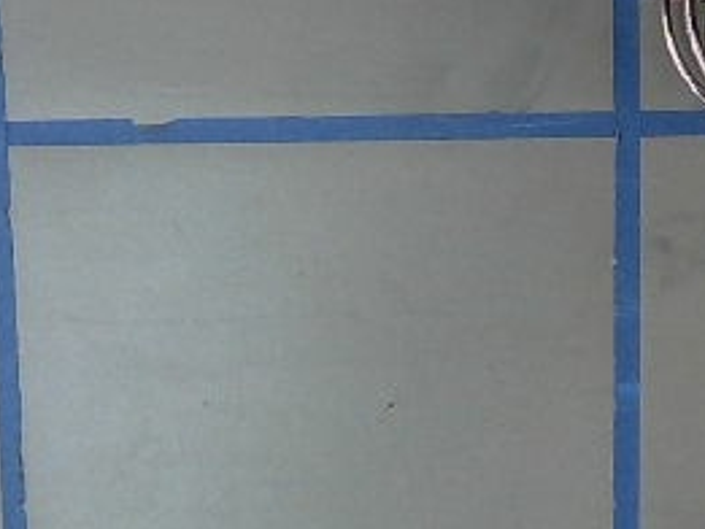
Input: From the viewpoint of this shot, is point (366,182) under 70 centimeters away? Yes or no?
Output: Yes.
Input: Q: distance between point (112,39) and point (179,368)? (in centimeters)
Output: Around 13.1 centimeters.
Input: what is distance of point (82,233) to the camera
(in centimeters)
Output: Around 50.6 centimeters.
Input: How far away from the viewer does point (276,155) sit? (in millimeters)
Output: Around 490 millimeters.
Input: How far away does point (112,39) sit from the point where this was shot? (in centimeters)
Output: Around 49.1 centimeters.
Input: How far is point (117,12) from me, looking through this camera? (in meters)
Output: Around 0.488 meters.
